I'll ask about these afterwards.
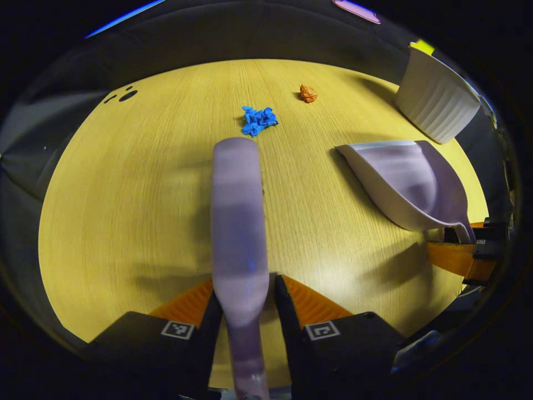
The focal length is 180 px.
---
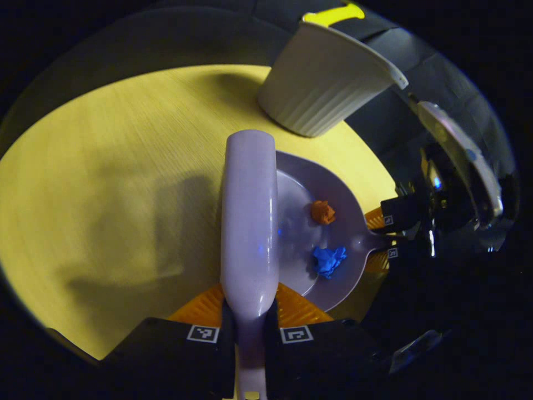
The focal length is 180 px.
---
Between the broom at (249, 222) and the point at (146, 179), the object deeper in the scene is the point at (146, 179).
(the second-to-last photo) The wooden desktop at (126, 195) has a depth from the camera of 0.159 metres.
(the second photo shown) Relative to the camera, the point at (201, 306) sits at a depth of 0.085 metres.
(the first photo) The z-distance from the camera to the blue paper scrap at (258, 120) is 0.200 metres.
